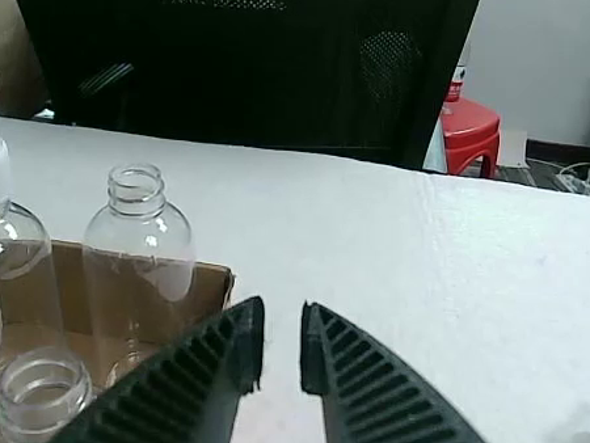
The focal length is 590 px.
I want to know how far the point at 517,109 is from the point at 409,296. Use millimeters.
Close to 2187 millimeters.
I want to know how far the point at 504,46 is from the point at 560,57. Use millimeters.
Close to 209 millimeters.
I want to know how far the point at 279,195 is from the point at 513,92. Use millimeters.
Close to 2096 millimeters.
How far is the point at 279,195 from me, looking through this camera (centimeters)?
The camera is 45.9 centimeters from the point at 279,195.
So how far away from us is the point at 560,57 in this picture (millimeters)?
The point at 560,57 sits about 2197 millimeters away.
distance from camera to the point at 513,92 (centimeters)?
About 230.8 centimeters.
